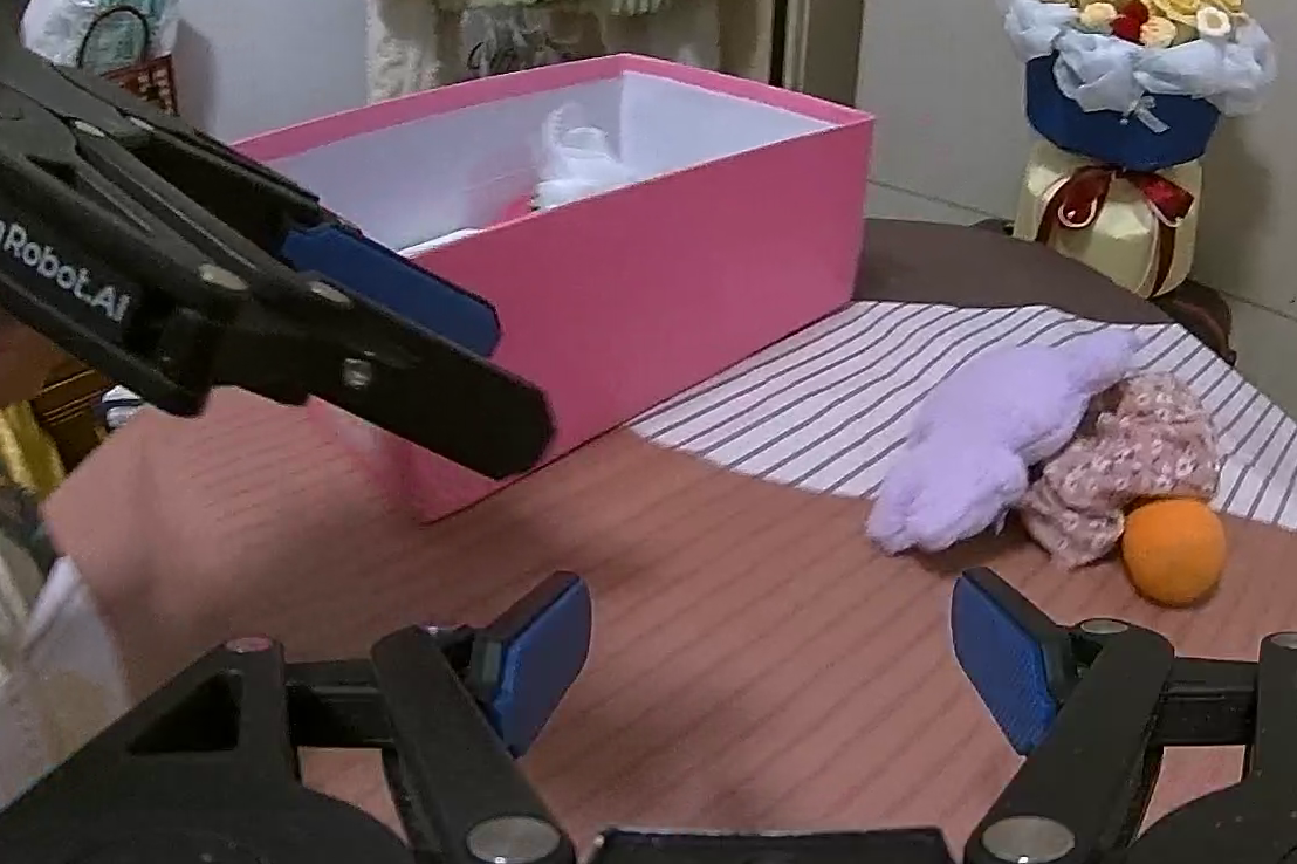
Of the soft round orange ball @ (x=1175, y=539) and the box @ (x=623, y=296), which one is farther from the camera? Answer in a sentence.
Of the box @ (x=623, y=296) and the soft round orange ball @ (x=1175, y=539), the one sitting further away is the box.

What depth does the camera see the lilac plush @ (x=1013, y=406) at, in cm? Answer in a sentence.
Measured from the camera, the lilac plush @ (x=1013, y=406) is 31.0 cm away.

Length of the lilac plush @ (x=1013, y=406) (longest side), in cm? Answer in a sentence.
Measured end to end, the lilac plush @ (x=1013, y=406) is approximately 10.4 cm.

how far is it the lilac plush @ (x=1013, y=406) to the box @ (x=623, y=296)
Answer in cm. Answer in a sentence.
In the real scene, the lilac plush @ (x=1013, y=406) and the box @ (x=623, y=296) are separated by 16.0 cm, point to point.

